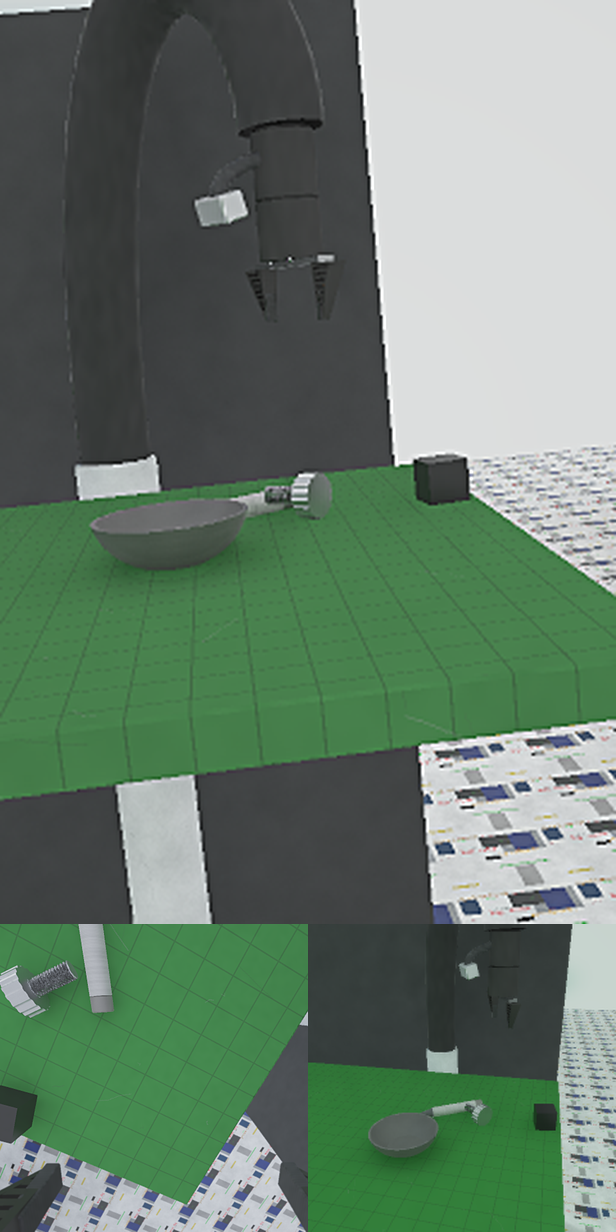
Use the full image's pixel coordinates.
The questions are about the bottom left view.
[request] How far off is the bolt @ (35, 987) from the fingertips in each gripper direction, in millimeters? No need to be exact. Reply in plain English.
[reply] Estimate: 109mm left, 79mm up and 132mm forward.
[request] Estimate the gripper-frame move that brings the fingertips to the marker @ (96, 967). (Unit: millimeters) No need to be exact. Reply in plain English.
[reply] Approximately 61mm left, 95mm up and 140mm forward.
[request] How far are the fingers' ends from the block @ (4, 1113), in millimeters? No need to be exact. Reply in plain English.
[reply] Looks like 190mm.
